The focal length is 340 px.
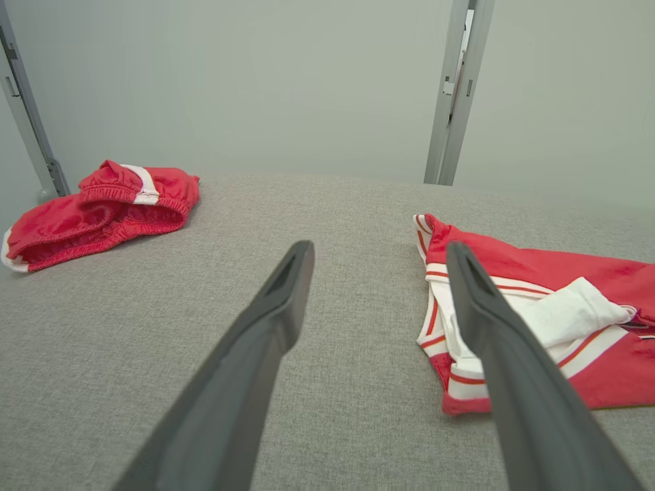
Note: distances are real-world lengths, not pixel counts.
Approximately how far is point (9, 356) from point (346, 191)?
14.39 inches

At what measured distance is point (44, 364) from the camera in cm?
24.9

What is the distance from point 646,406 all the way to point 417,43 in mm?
722

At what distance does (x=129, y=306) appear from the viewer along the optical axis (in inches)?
11.38

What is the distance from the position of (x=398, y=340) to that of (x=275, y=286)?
0.184 m

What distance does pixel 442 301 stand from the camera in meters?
0.263

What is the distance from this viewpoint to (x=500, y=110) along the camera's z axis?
0.716m

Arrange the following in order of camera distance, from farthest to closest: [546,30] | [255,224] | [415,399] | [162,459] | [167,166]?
1. [167,166]
2. [546,30]
3. [255,224]
4. [415,399]
5. [162,459]

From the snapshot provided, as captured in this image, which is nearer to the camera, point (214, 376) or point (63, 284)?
point (214, 376)

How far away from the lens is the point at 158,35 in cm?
74.6

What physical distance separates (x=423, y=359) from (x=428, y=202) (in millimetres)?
262

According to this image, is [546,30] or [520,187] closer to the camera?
[546,30]

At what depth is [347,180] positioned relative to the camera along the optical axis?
515 millimetres

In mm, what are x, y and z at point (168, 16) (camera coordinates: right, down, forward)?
(-339, -489, 724)

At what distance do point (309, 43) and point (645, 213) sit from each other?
27.66 inches

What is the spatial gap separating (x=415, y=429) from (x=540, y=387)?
0.174 metres

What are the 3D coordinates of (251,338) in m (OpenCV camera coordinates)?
(-0.016, 0.020, 0.076)

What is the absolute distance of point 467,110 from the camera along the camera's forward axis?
2.391ft

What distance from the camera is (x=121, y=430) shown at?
0.705 feet

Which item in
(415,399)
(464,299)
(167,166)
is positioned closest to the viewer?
(464,299)

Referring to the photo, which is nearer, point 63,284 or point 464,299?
point 464,299

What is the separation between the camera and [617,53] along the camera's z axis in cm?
61.3

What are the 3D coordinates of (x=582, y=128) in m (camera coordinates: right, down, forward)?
(0.600, -0.277, 0.703)
